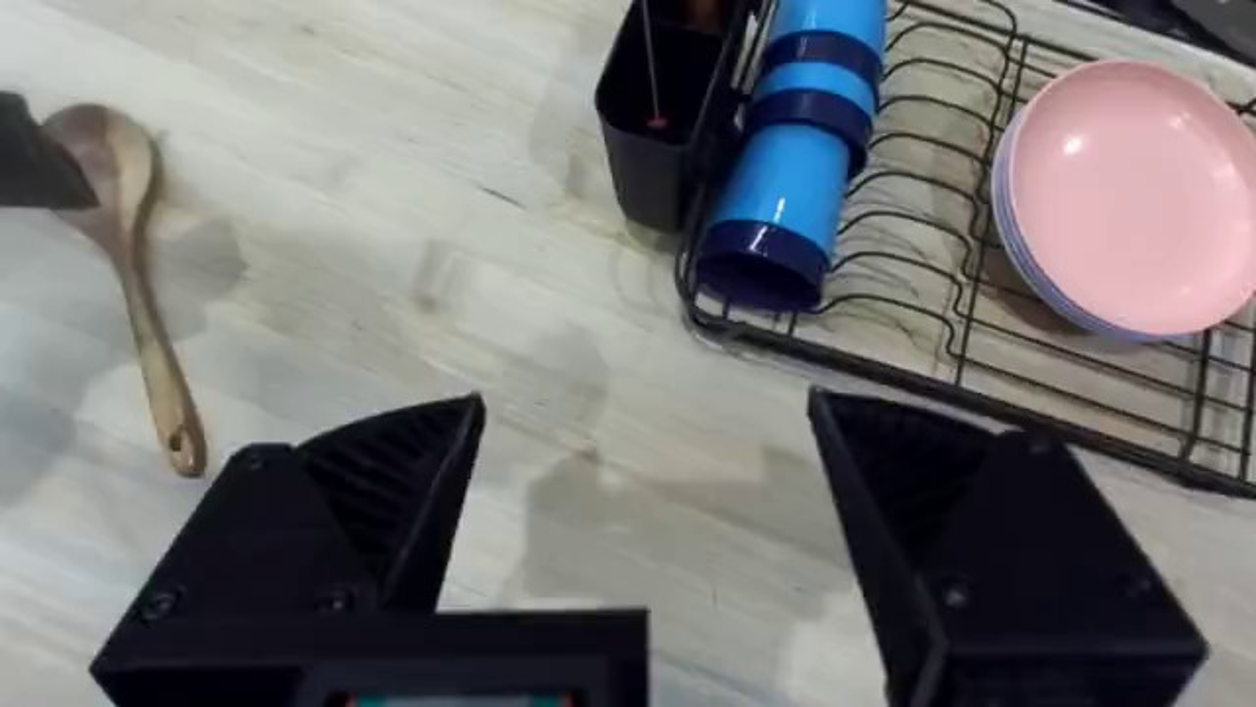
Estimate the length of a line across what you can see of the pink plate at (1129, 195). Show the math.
Physical span ≈ 17.8 cm
Opposite edges: (1123, 59), (1123, 338)
Span in the image = 338 - 59 = 279 px
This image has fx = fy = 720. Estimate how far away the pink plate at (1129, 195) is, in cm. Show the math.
Depth = focal length · physical span / span in the image = 720 · 17.8 / 279 = 45.9 cm
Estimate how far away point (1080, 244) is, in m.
0.46
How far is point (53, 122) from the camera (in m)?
0.44
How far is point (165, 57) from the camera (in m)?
0.47
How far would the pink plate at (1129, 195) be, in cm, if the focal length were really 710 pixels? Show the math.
Depth = focal length · physical span / span in the image = 710 · 17.8 / 279 = 45.3 cm
